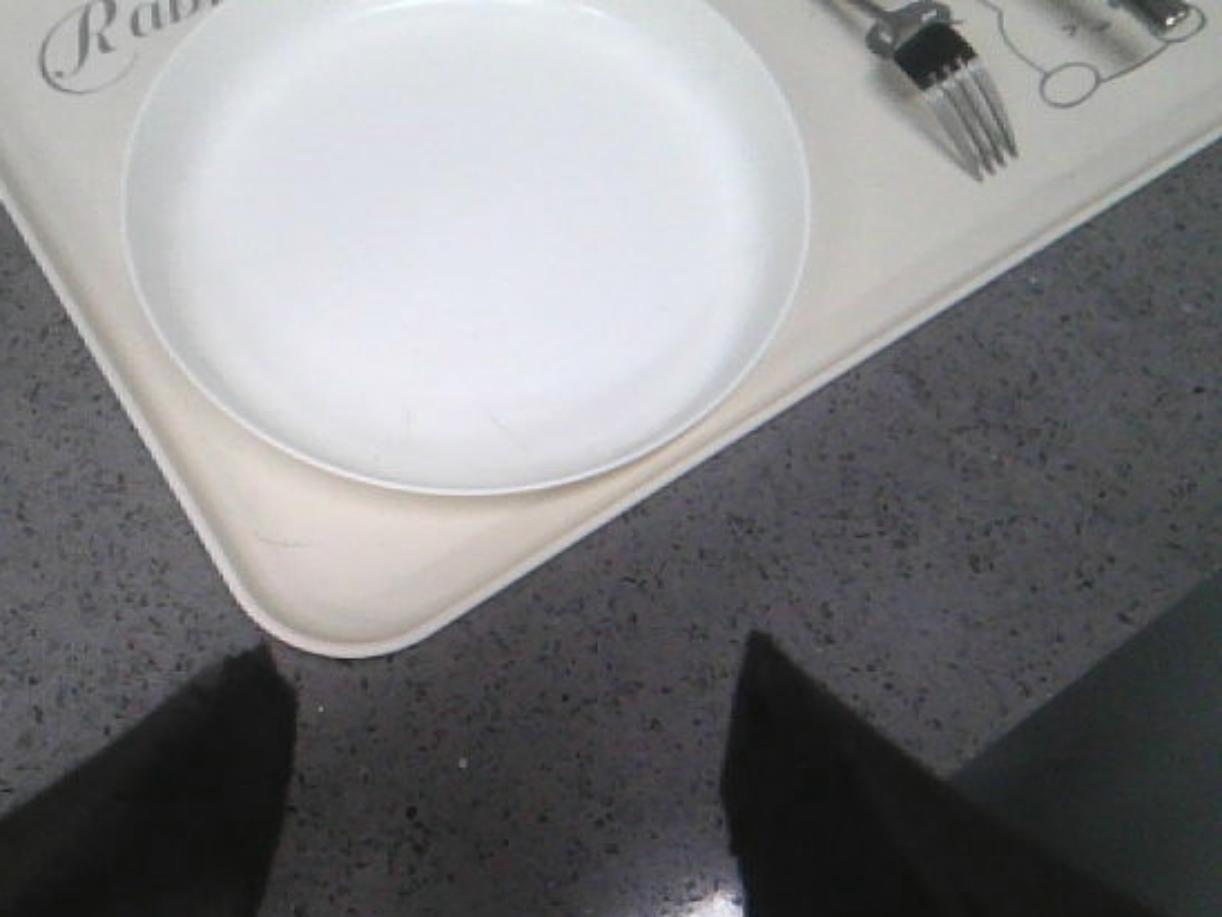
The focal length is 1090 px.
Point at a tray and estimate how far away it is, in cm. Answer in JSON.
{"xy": [342, 567], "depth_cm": 27.5}
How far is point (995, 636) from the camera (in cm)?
27.3
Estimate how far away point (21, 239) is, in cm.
31.2
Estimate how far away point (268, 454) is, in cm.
28.6
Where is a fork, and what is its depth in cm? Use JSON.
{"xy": [917, 34], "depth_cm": 32.7}
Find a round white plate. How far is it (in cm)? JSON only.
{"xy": [467, 246], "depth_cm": 31.0}
